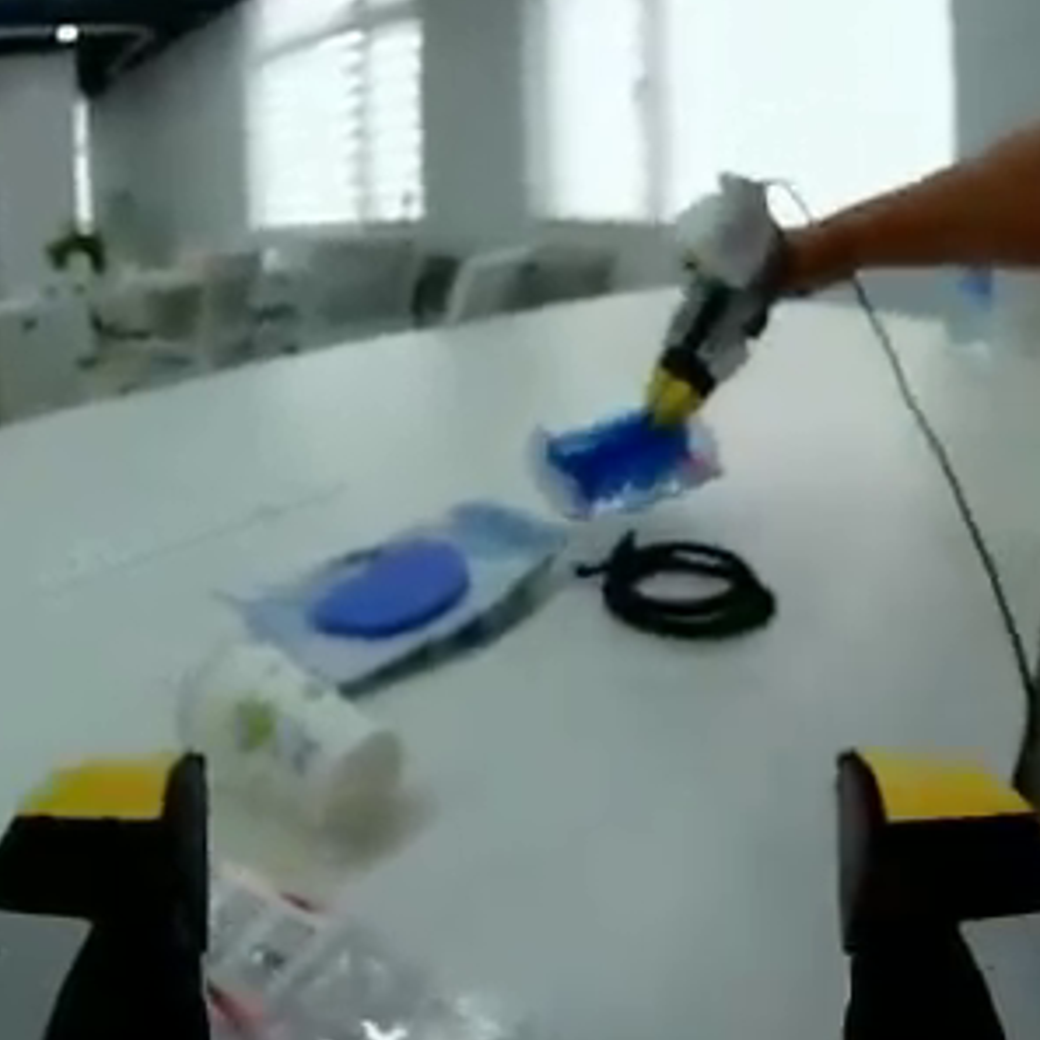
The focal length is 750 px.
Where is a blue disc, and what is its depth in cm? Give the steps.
Position in the image: (397, 586)
Endpoints: (308, 618), (464, 566)
Size in pixels = √((464 − 308)² + (618 − 566)²) = 164 px
True size ≈ 10.6 cm
Distance = focal length × true size ÷ size in pixels = 750 × 10.6 ÷ 164 = 48.5 cm
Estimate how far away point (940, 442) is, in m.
0.76
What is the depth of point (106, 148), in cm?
560.2
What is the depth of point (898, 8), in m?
1.85
